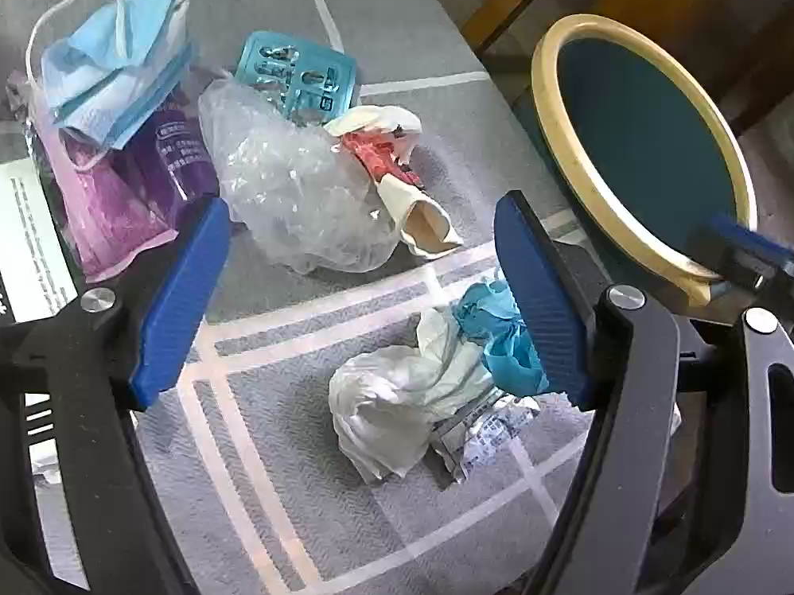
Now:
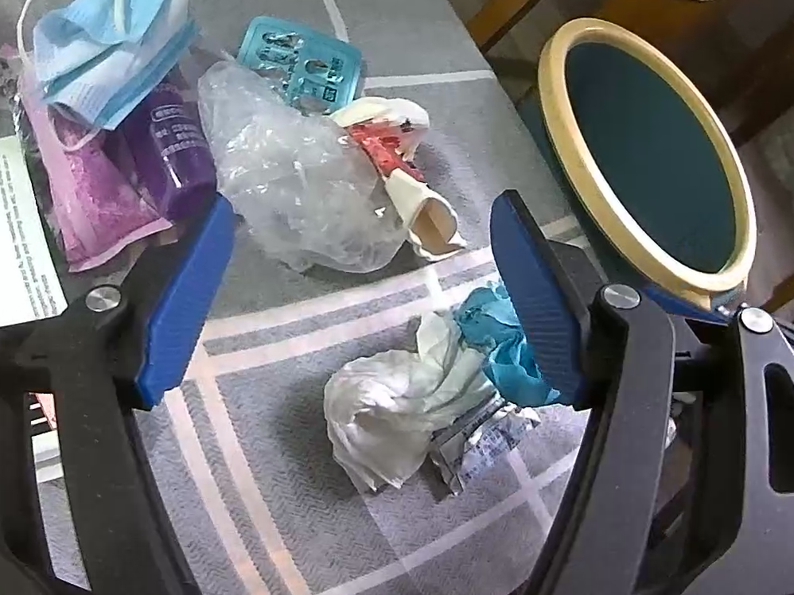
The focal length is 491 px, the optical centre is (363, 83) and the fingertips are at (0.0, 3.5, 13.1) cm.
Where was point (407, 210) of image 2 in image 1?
[399, 212]
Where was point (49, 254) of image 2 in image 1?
[67, 267]
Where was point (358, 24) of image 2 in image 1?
[354, 33]
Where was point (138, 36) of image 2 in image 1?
[139, 60]
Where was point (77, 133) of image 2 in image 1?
[87, 153]
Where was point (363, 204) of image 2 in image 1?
[358, 208]
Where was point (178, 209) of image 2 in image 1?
[183, 219]
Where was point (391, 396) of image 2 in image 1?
[392, 389]
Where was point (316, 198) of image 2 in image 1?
[312, 204]
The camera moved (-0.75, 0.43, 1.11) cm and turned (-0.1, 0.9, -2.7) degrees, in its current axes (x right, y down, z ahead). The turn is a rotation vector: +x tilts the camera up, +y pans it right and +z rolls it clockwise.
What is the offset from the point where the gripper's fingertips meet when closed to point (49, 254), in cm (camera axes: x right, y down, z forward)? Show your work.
Same point in image 1: (67, 267)
Lens distortion: too large to triangulate
Depth ≈ 14.9 cm
Right of the camera ≈ -11.8 cm
Down from the camera ≈ 6.4 cm
Offset = (right, down, depth) − fingertips = (-11.8, 6.4, 14.9) − (0.0, 3.5, 13.1) = (-11.8, 2.9, 1.8) cm
Between the fingers? no
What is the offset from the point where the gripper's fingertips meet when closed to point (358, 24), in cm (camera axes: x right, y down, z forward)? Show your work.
Same point in image 1: (354, 33)
Lens distortion: small
Without the rotation = (354, 33) rotated by (0.1, -0.9, 2.7) degrees = (349, 32)
Shift in x = 349 − 358 = -9 px, too small to triangulate
Depth ≈ 32.1 cm
Right of the camera = (x − centre x) × depth ÷ focal length = (358 − 363) × 32.1 ÷ 491 = -0.3 cm
Down from the camera = (y − centre y) × depth ÷ focal length = (24 − 83) × 32.1 ÷ 491 = -3.9 cm
Offset = (right, down, depth) − fingertips = (-0.3, -3.9, 32.1) − (0.0, 3.5, 13.1) = (-0.3, -7.4, 19.0) cm
Between the fingers? no
